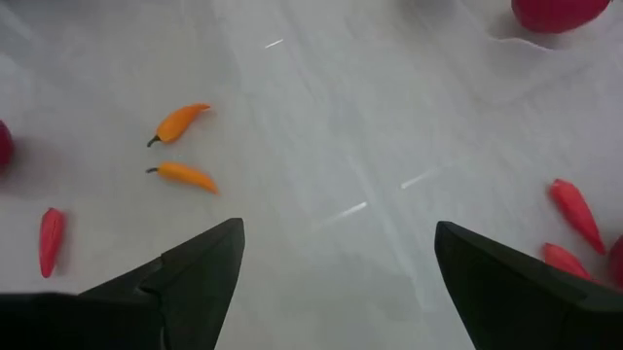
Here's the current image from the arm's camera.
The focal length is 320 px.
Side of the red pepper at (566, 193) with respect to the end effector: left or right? Right.
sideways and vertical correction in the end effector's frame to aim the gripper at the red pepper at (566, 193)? 18.0 cm to the right, 4.0 cm down.
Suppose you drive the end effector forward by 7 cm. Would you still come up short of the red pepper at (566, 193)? Yes.
